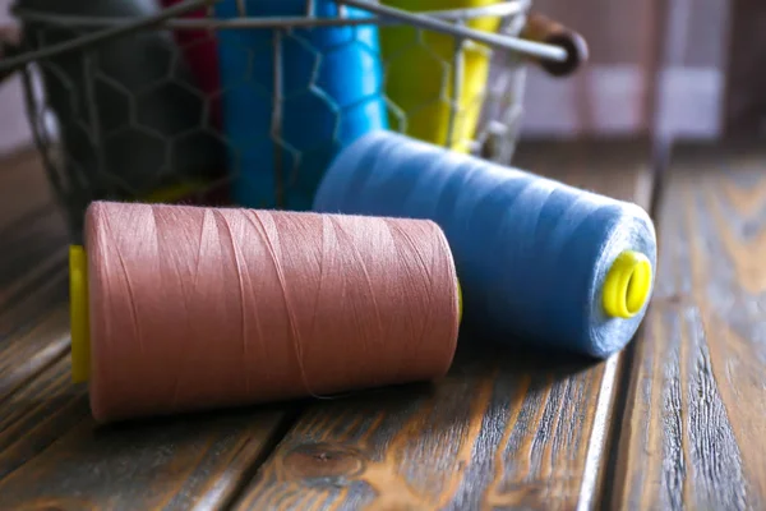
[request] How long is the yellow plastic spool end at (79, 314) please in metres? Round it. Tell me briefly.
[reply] That's around 0.04m.
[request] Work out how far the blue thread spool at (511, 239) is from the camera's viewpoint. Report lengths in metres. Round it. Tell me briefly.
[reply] It's 0.41m away.
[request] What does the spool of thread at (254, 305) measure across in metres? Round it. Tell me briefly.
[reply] 0.05m, roughly.
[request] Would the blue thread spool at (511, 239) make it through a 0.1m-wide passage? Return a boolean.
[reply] True
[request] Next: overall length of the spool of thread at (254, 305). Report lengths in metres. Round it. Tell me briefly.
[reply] Estimated 0.11m.
